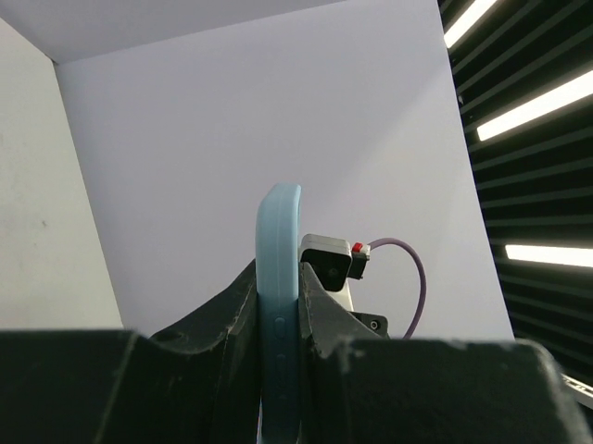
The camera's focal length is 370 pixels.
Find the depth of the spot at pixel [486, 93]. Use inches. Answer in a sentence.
The camera is separated from the spot at pixel [486, 93] by 96.0 inches.
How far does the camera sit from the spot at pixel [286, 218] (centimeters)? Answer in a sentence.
The range from the camera to the spot at pixel [286, 218] is 10.6 centimeters.
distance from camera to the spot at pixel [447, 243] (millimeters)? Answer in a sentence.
From the viewpoint of this photo, the spot at pixel [447, 243] is 954 millimeters away.
